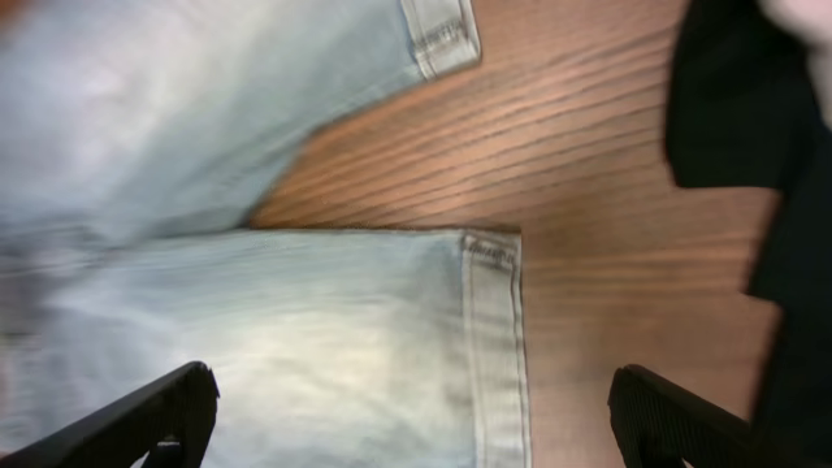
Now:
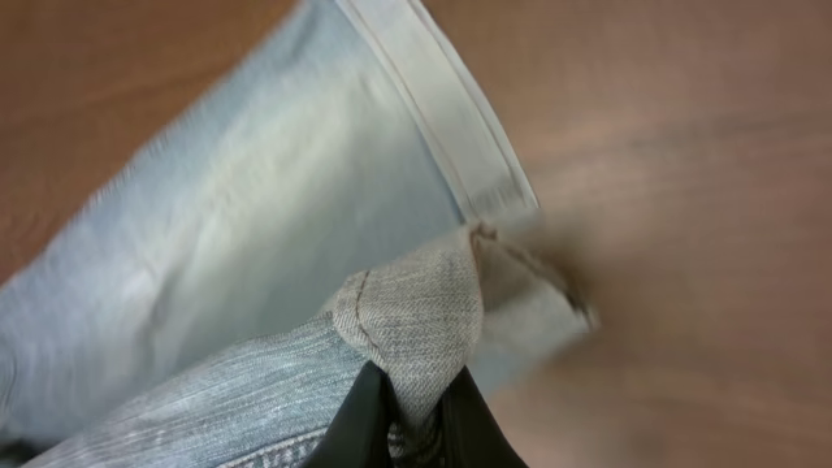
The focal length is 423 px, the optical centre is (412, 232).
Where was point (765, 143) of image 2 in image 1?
[595, 75]
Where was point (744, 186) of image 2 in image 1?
[583, 111]
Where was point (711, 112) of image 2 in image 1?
[556, 52]
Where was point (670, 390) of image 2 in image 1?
[542, 272]
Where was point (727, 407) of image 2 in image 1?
[581, 278]
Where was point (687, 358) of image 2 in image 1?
[552, 247]
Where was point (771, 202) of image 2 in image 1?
[602, 121]
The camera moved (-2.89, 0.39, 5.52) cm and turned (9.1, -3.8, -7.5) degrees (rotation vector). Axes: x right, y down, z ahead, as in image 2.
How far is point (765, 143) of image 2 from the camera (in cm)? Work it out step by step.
Match in image 1: (595, 75)
Lens distortion: small
Corrected for the turn = (595, 75) rotated by (-9.1, 3.8, 7.5) degrees = (636, 170)
Disparity in x = 636 − 765 = -129 px
Pixels from centre = 636 − 412 = 224 px
Depth = (focal length × move right − pixels from centre × move ahead) ÷ disparity = (423 × (-2.89) − 224 × 5.52) ÷ (-129) = (-1222.47 − 1236.48) ÷ (-129) = -2458.95 ÷ (-129) = 19.1 cm
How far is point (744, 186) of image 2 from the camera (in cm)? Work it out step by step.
Match in image 1: (583, 111)
Lens distortion: small
Corrected for the turn = (583, 111) rotated by (-9.1, 3.8, 7.5) degrees = (621, 203)
Disparity in x = 621 − 744 = -123 px
Pixels from centre = 621 − 412 = 209 px
Depth = (focal length × move right − pixels from centre × move ahead) ÷ disparity = (423 × (-2.89) − 209 × 5.52) ÷ (-123) = (-1222.47 − 1153.68) ÷ (-123) = -2376.15 ÷ (-123) = 19.3 cm
